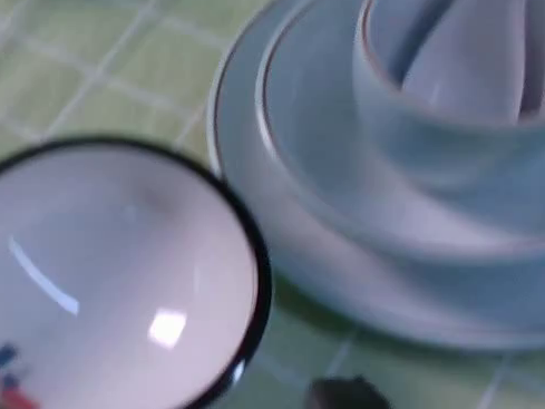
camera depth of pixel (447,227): 36.9 centimeters
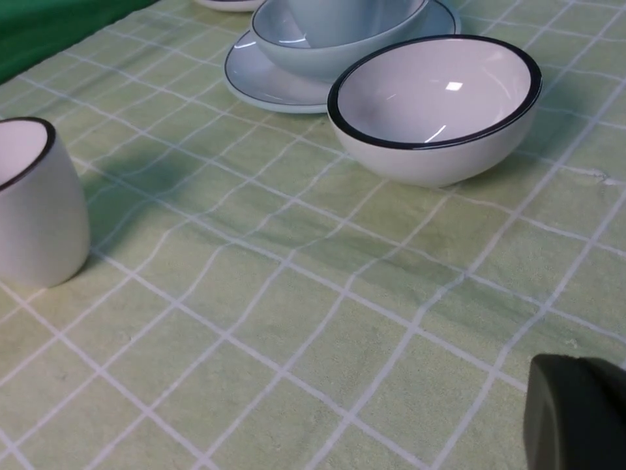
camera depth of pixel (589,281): 26.4 centimeters
